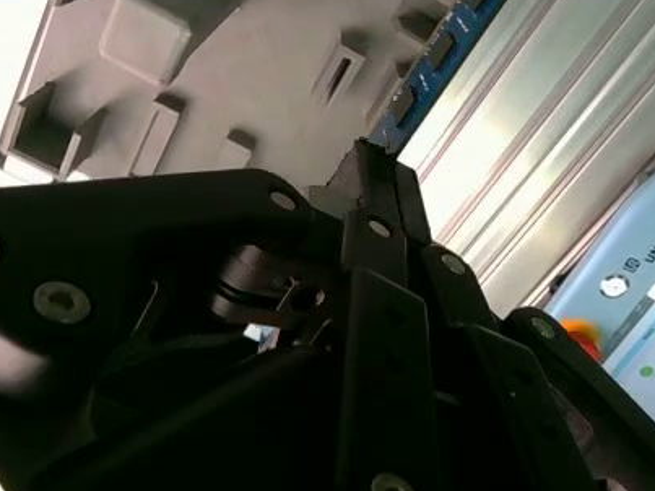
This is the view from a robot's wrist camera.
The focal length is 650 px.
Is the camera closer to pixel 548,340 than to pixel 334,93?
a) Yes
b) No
a

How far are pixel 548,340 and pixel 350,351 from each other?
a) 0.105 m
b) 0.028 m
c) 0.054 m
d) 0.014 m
c

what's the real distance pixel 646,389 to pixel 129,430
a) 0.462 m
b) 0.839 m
a

